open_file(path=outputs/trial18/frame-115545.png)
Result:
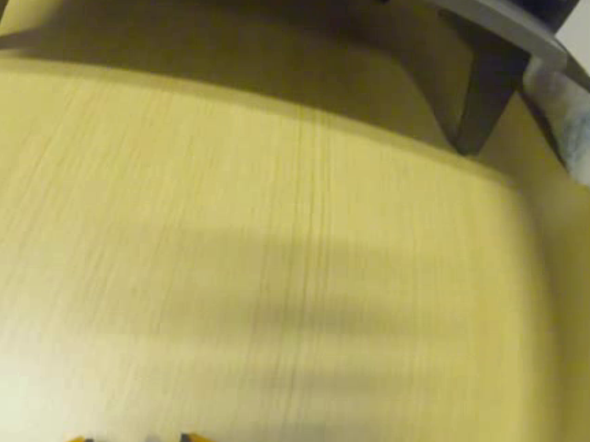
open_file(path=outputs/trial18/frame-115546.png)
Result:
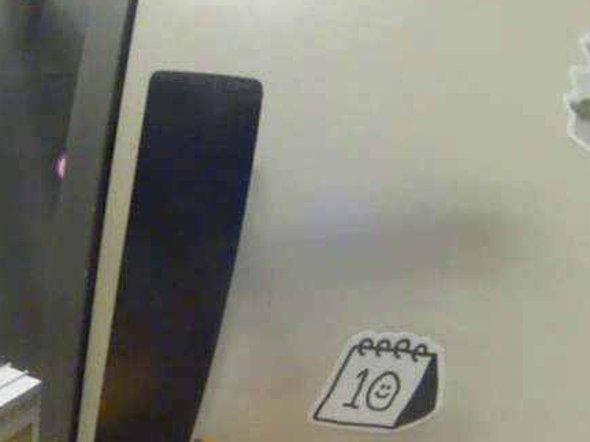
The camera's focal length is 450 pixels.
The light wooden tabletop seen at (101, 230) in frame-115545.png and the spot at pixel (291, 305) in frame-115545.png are 8.2 centimeters apart.
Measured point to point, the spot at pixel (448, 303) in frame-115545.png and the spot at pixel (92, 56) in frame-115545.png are 23.6 centimeters apart.
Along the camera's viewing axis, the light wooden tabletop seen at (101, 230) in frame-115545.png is 16.5 centimeters out.
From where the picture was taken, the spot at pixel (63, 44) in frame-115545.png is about 22.2 centimeters away.
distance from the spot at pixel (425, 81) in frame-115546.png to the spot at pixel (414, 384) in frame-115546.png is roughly 9.8 centimeters
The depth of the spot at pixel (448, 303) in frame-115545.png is 20.3 centimeters.
